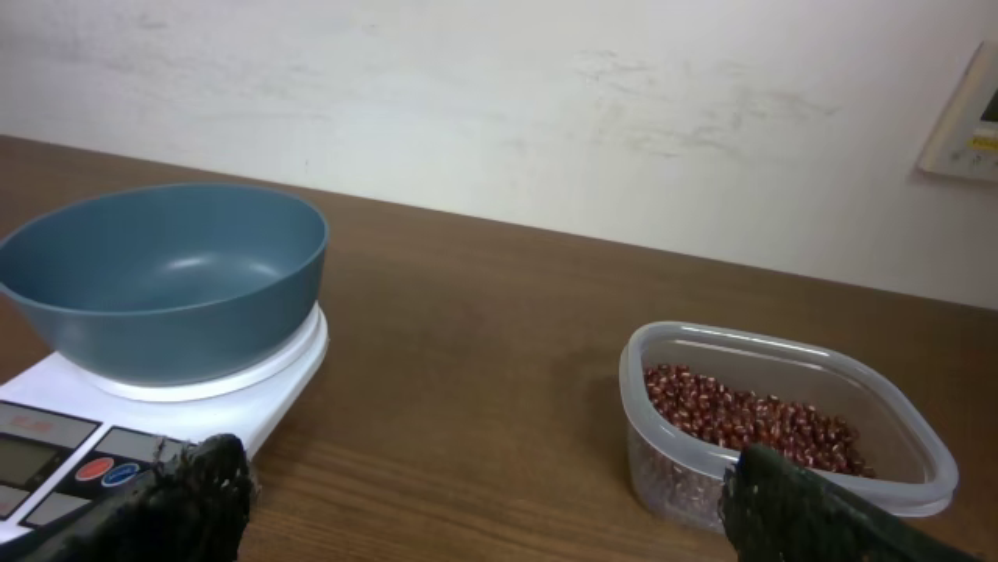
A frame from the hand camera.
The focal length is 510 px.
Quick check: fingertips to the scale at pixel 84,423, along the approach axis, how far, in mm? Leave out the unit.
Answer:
142
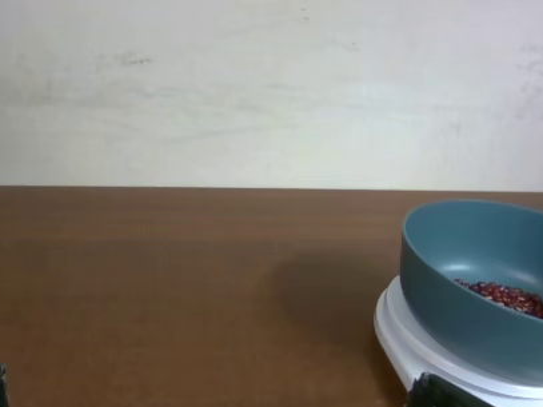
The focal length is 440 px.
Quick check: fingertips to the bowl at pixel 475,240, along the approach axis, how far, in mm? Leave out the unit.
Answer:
265
